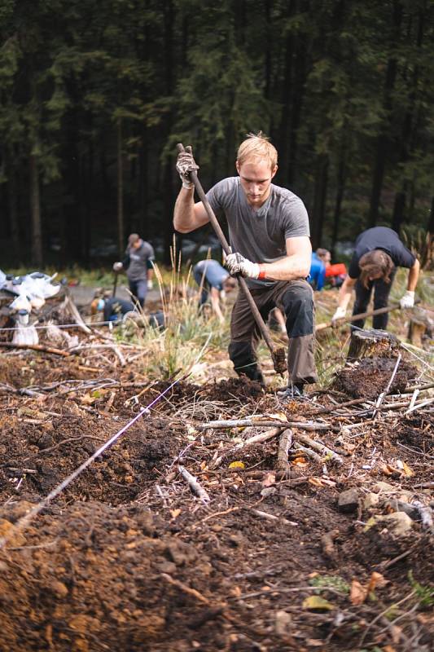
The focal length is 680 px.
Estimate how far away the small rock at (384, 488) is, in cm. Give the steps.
Edges: (374, 484), (394, 491)
Actual span ≈ 9.8 cm
Span in the image = √((394 − 374)² + (491 − 484)²) = 21 px
Distance = focal length × actual span ÷ span in the image = 680 × 9.8 ÷ 21 = 317.3 cm
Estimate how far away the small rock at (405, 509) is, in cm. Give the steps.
Edges: (389, 500), (420, 514)
Actual span ≈ 14.0 cm
Span in the image = √((420 − 389)² + (514 − 500)²) = 34 px
Distance = focal length × actual span ÷ span in the image = 680 × 14.0 ÷ 34 = 280.0 cm
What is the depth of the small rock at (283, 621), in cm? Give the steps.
Edges: (282, 610), (282, 635)
Actual span ≈ 7.7 cm
Span in the image = 635 − 610 = 25 px
Distance = focal length × actual span ÷ span in the image = 680 × 7.7 ÷ 25 = 209.4 cm
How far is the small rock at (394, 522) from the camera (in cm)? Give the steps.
Edges: (376, 520), (412, 521)
Actual span ≈ 14.1 cm
Span in the image = √((412 − 376)² + (521 − 520)²) = 36 px
Distance = focal length × actual span ÷ span in the image = 680 × 14.1 ÷ 36 = 266.3 cm
